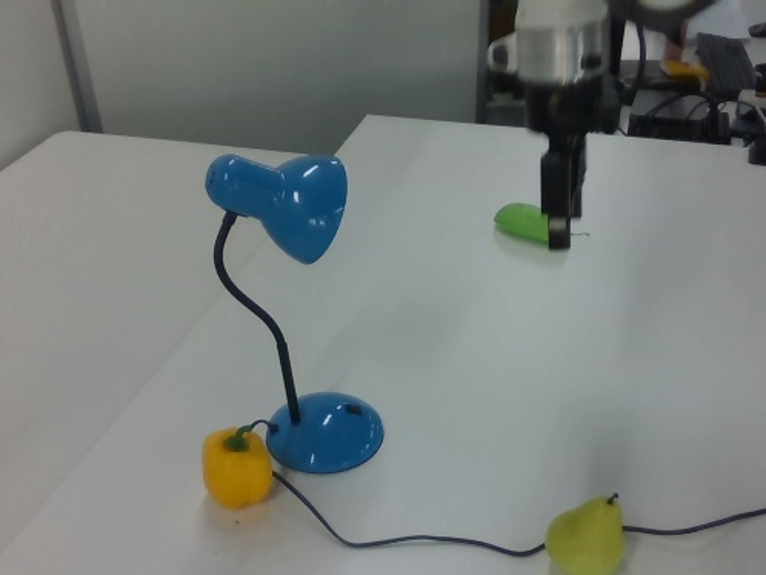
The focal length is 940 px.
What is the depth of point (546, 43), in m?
0.868
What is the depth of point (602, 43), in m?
0.875
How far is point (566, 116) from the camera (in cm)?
90.1
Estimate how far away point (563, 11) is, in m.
0.851
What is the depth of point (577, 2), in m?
0.849
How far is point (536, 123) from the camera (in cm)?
92.1
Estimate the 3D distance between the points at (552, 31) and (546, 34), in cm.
0.6
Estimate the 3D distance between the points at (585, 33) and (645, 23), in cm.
8.7
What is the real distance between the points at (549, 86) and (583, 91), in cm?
3.9
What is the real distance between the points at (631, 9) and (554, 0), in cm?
10.0
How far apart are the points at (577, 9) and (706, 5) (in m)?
0.128
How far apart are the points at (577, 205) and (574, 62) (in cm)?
19.0
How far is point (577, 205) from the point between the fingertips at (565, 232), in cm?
4.7
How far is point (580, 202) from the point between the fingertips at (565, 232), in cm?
4.9
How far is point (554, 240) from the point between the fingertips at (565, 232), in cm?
5.7
